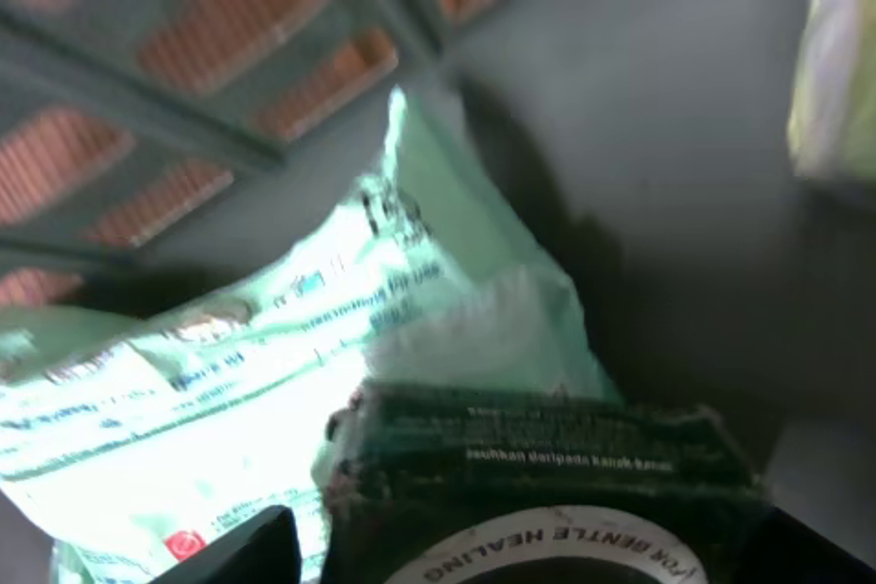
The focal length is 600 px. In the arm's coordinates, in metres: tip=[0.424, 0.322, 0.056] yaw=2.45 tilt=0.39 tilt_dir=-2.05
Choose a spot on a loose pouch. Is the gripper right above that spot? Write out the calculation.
Loose pouch: at (144, 403)
Spot straight below the gripper: (509, 542)
Error right in the image ≈ -0.058 m
Error up in the image ≈ 0.022 m
Image right, in the arm's axes = (cos(yaw), sin(yaw)) = (cos(2.45), sin(2.45)) = (-0.770, 0.638)
Image up, in the arm's axes = (-sin(yaw), cos(yaw)) = (-0.638, -0.770)
Move = error right × image right + error up × image up = -0.058 × (-0.770, 0.638) + 0.022 × (-0.638, -0.770) = (0.031, -0.054) m
Goal = tip + move = (0.424, 0.322) + (0.031, -0.054) = (0.455, 0.268) m
Length of the move = √(0.031² + (-0.054)²) = 0.062 m
Lined up (within 0.02 m)? 0.062 ≥ 0.02, so no
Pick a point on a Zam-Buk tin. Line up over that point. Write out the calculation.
Zam-Buk tin: at (527, 460)
Spot straight below the gripper: (509, 542)
Error right in the image ≈ 0.003 m
Error up in the image ≈ 0.018 m
Image right, in the arm's axes = (cos(yaw), sin(yaw)) = (cos(2.45), sin(2.45)) = (-0.770, 0.638)
Image up, in the arm's axes = (-sin(yaw), cos(yaw)) = (-0.638, -0.770)
Move = error right × image right + error up × image up = 0.003 × (-0.770, 0.638) + 0.018 × (-0.638, -0.770) = (-0.014, -0.012) m
Goal = tip + move = (0.424, 0.322) + (-0.014, -0.012) = (0.410, 0.310) m
Length of the move = √((-0.014)² + (-0.012)²) = 0.018 m
Lined up before moving (within 0.02 m)? 0.018 < 0.02, so yes
